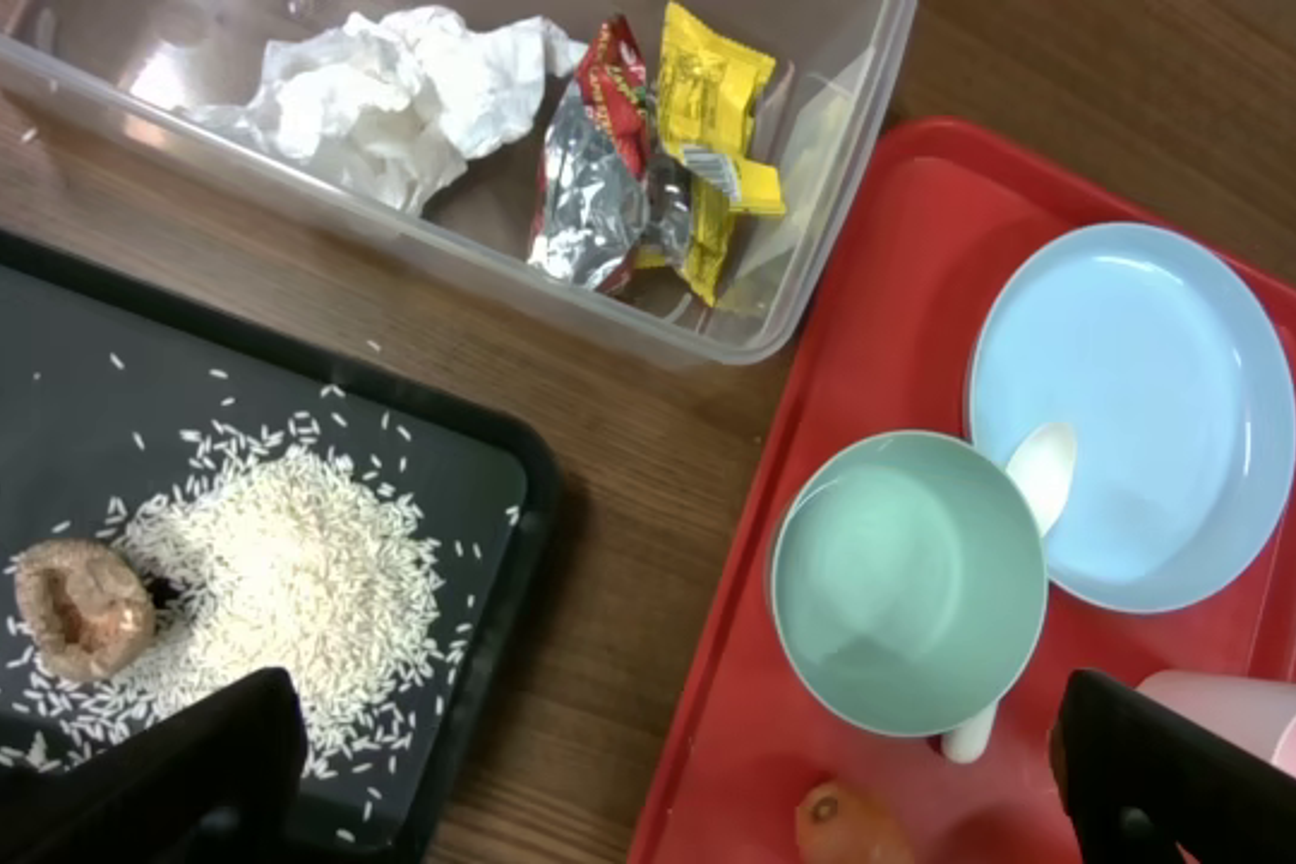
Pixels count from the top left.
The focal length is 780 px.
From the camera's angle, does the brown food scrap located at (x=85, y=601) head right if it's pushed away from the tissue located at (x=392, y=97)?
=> no
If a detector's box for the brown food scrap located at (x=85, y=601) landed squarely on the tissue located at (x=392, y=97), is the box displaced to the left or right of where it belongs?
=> right
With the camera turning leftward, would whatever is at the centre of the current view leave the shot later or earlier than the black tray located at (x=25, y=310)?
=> earlier
